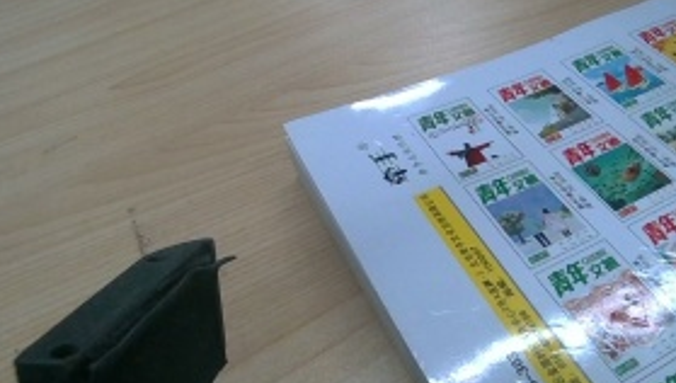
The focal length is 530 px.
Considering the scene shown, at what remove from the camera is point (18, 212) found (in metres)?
0.213

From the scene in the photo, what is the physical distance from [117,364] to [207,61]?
8.51 inches

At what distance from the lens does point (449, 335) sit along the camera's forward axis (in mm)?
128

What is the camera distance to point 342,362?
0.491 ft

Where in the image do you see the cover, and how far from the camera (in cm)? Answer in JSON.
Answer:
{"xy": [614, 183], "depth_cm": 15.4}

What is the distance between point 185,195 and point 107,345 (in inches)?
5.69

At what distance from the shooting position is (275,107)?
0.758ft

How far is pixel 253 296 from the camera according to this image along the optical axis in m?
0.170

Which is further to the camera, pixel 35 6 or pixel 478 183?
pixel 35 6

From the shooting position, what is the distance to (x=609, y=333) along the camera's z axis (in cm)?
12.3

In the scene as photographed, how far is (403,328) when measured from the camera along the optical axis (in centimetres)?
13.1

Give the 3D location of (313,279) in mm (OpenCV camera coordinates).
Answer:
(-7, 29, 170)

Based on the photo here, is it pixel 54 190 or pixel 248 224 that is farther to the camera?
pixel 54 190

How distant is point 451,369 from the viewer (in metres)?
0.122

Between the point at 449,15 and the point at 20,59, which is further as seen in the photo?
the point at 20,59

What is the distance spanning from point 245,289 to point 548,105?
0.121 meters

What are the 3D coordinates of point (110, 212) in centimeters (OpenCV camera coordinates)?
(-8.3, 0.8, 20.5)

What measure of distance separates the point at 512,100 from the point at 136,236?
0.142m
